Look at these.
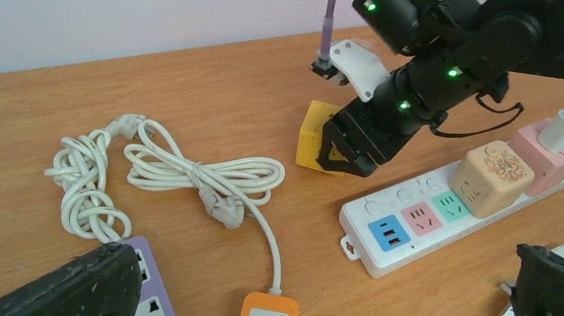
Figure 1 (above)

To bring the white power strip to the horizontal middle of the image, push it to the left.
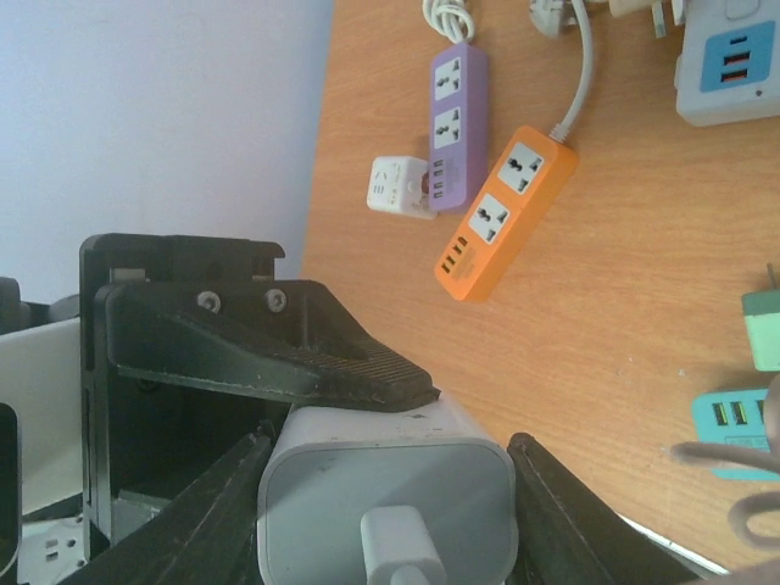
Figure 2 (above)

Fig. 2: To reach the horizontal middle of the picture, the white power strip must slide left.
